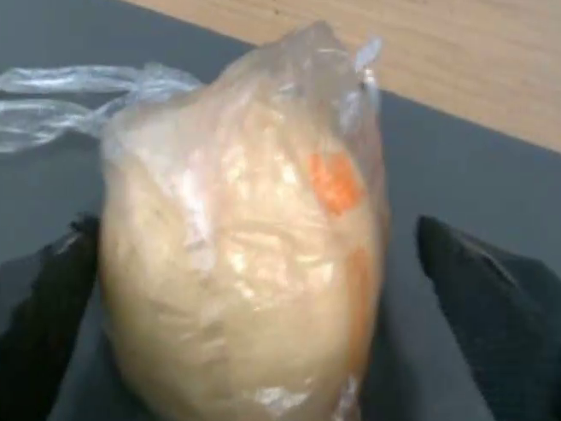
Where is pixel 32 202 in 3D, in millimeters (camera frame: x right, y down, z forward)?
(-87, -2, 137)

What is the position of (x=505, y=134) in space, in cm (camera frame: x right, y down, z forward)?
(10.7, -2.7, 21.3)

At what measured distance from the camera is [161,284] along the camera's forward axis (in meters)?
0.093

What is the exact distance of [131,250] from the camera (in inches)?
3.78

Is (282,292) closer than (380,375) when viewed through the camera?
Yes

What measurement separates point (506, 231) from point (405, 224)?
0.138ft

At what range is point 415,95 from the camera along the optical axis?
0.221 metres

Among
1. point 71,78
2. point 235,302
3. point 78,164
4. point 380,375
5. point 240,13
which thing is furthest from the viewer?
point 240,13

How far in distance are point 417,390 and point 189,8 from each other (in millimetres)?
189

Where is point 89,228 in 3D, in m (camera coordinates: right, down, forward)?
(-0.054, 0.004, 0.112)

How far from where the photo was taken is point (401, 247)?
0.158 meters

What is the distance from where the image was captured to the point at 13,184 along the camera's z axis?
14.0 cm

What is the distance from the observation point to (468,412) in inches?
4.95

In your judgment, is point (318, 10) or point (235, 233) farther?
point (318, 10)

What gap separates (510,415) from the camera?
9.3 centimetres

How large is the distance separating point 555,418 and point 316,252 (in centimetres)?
5.0

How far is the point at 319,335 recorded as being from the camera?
0.297ft

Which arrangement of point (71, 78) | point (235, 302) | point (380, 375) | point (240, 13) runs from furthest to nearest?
point (240, 13) > point (71, 78) > point (380, 375) > point (235, 302)

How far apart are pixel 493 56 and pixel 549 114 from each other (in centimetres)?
4.3

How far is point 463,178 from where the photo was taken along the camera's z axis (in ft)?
0.616

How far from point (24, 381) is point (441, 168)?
0.169 m

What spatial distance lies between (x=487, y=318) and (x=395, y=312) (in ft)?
0.138

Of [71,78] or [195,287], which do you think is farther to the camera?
[71,78]
